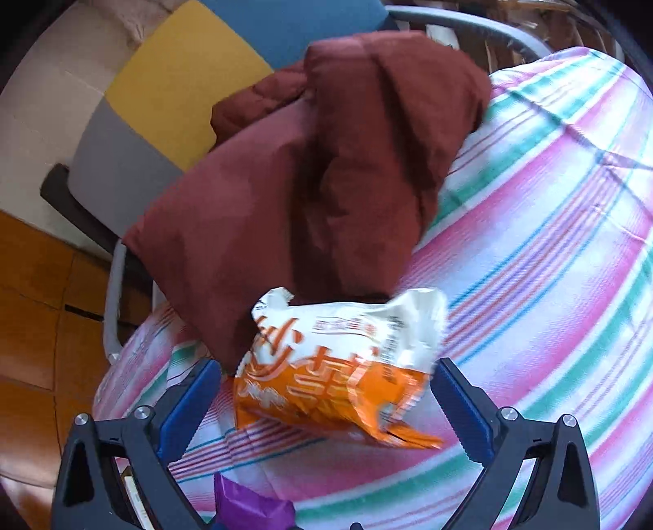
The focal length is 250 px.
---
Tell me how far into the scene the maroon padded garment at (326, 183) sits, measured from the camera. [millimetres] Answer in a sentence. It's 131 millimeters away.
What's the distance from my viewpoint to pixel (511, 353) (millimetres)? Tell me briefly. Somewhere near 110 millimeters.
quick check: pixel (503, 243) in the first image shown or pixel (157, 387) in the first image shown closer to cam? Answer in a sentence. Pixel (503, 243) in the first image shown is closer.
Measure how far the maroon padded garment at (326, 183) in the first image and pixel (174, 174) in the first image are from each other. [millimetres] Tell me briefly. ~794 millimeters
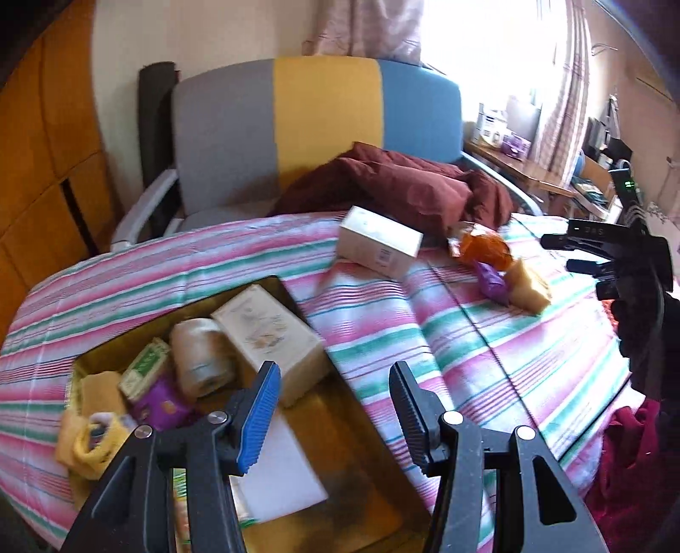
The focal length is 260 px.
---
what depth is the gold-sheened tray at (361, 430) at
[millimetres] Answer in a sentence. That's 186 millimeters.
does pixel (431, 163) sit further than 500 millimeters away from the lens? Yes
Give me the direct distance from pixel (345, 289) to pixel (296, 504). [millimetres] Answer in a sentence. That's roughly 231 millimeters.
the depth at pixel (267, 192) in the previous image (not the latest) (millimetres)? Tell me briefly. 138 millimeters or so.
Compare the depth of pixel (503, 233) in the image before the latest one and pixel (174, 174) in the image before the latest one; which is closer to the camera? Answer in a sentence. It looks like pixel (503, 233) in the image before the latest one is nearer.
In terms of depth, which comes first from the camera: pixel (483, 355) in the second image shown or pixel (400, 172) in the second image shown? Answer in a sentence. That would be pixel (483, 355) in the second image shown.
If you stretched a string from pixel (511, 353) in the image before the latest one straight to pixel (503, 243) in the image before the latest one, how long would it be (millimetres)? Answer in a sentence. It's about 69 millimeters.
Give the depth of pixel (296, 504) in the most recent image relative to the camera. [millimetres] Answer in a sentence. It's 139 millimeters away.
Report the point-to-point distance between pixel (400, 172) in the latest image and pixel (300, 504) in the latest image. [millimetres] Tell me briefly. approx 458 millimeters
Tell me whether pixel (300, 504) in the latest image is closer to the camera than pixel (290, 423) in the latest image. Yes
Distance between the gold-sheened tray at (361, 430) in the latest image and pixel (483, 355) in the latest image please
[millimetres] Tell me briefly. 164 millimeters or so.
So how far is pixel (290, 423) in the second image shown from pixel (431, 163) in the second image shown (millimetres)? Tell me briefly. Looks like 795 millimeters.
